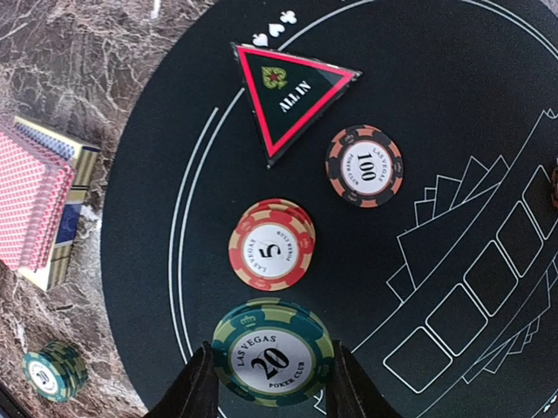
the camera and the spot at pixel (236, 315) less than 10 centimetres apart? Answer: yes
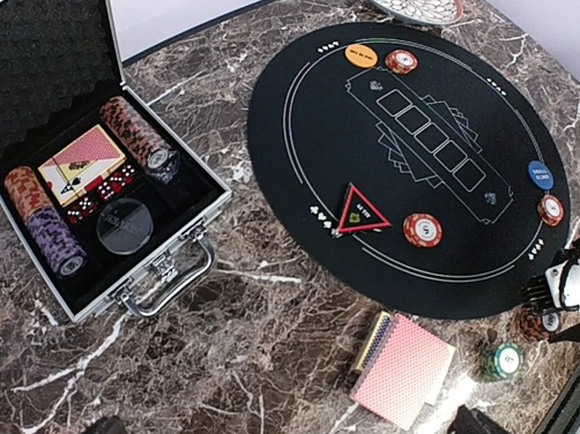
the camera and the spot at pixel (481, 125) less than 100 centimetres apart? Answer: yes
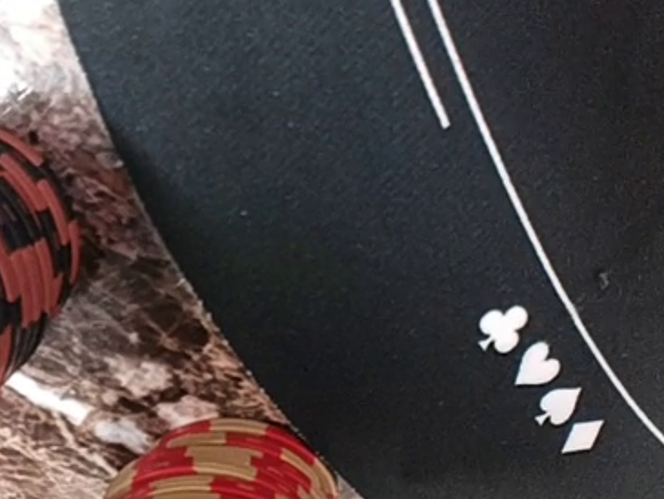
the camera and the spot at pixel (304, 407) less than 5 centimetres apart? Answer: no
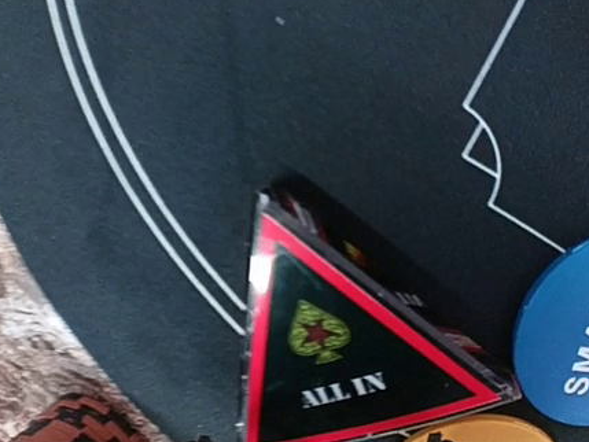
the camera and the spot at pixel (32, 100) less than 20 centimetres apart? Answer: yes
